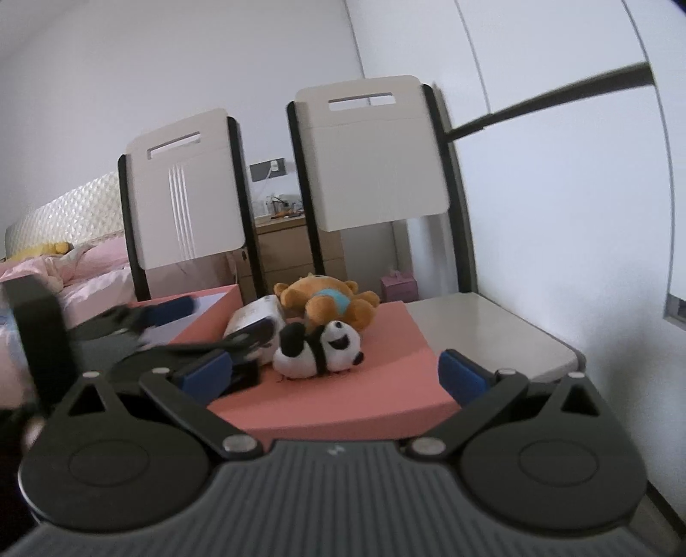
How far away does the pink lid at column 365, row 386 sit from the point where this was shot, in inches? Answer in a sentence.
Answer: The pink lid at column 365, row 386 lies at roughly 13.4 in from the camera.
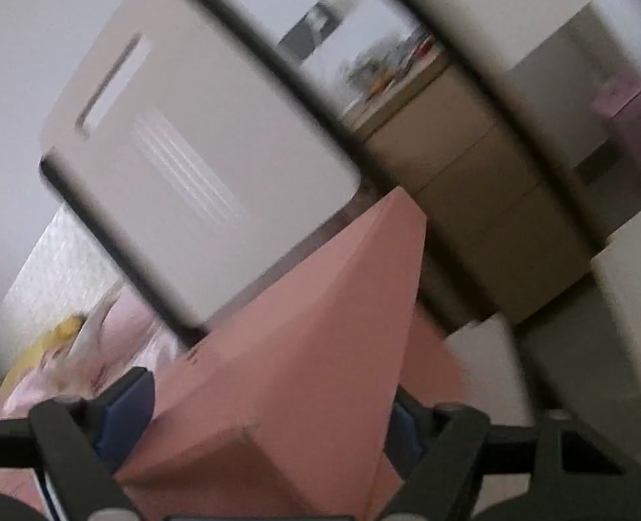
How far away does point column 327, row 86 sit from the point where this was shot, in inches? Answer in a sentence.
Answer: Point column 327, row 86 lies at roughly 50.4 in from the camera.
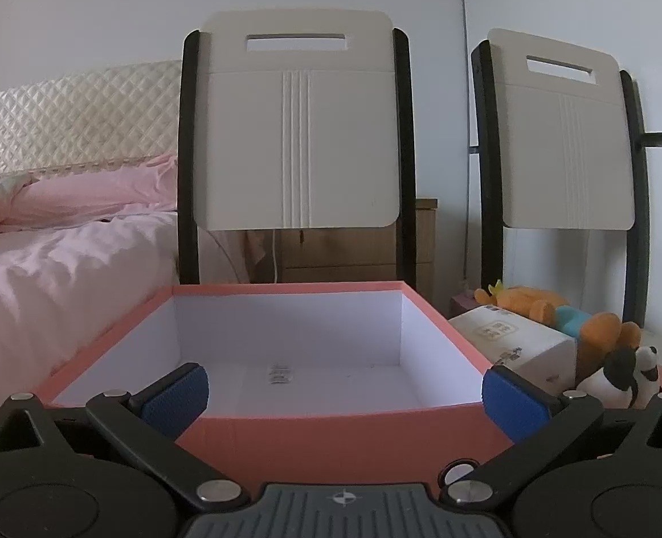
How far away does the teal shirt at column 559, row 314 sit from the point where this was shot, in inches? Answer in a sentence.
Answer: The teal shirt at column 559, row 314 lies at roughly 17.0 in from the camera.
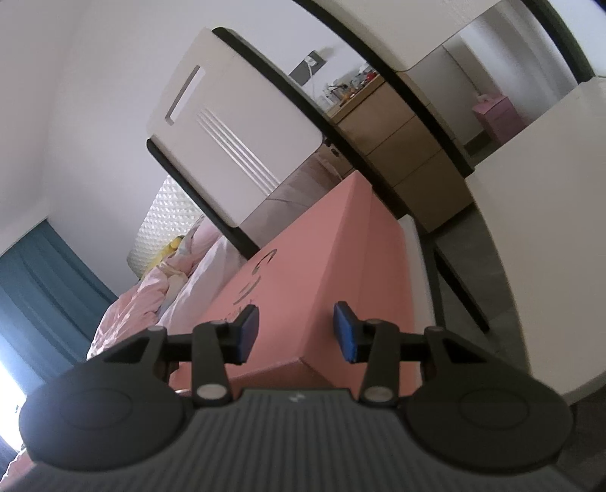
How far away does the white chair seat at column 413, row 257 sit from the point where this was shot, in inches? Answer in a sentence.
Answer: The white chair seat at column 413, row 257 lies at roughly 13.9 in from the camera.
